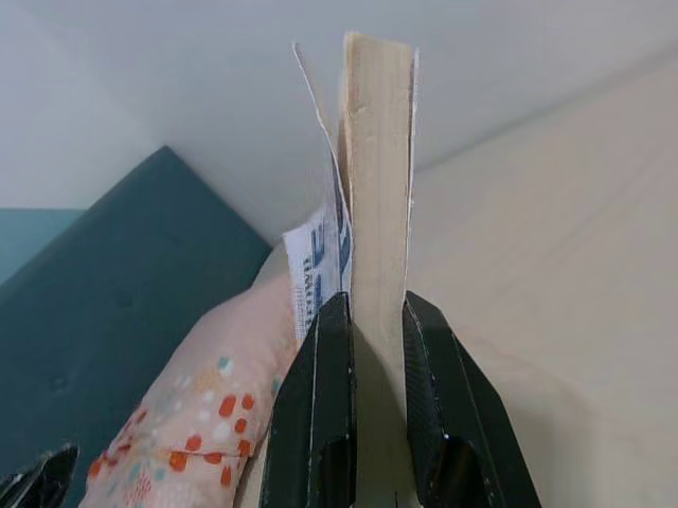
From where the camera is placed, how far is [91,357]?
3.022 feet

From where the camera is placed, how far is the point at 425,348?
80mm

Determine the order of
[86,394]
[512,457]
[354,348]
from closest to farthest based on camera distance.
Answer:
[512,457] → [354,348] → [86,394]

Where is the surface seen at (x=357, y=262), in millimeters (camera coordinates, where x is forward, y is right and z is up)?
(100, 4, -3)

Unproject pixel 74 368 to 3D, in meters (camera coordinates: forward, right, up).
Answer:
(0.893, -0.551, -0.248)

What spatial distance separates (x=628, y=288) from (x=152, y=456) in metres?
0.72

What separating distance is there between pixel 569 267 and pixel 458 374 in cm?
57.7

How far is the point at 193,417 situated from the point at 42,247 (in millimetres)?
587

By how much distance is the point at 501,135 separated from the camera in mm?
917

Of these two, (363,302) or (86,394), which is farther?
(86,394)

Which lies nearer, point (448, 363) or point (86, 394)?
point (448, 363)

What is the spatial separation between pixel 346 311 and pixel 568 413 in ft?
1.48

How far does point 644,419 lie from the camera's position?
0.40 meters

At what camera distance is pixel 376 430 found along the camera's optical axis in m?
0.09

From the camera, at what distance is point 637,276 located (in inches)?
19.87

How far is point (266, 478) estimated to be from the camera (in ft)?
0.20

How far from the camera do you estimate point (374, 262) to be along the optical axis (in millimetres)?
101

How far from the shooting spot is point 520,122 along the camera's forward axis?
35.54 inches

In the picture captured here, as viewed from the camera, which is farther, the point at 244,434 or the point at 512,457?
the point at 244,434

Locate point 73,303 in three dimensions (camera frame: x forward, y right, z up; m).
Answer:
(0.926, -0.574, -0.116)

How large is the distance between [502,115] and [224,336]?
738 millimetres

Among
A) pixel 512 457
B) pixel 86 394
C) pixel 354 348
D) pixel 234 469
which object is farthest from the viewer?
pixel 86 394

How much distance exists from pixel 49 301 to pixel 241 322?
40.7cm
